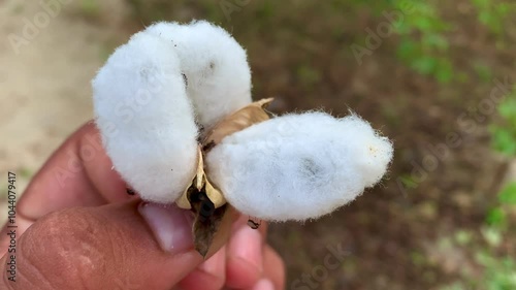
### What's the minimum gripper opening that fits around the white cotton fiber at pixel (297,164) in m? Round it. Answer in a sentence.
The white cotton fiber at pixel (297,164) is approximately 0.02m in width.

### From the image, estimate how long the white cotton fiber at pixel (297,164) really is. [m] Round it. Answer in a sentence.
The real-world length of the white cotton fiber at pixel (297,164) comes to approximately 0.04m.

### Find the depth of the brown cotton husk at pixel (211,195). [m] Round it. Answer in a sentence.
The brown cotton husk at pixel (211,195) lies at roughly 0.18m from the camera.

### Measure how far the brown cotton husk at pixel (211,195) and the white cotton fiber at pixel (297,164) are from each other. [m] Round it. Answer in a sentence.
The Euclidean distance from the brown cotton husk at pixel (211,195) to the white cotton fiber at pixel (297,164) measures 0.02m.

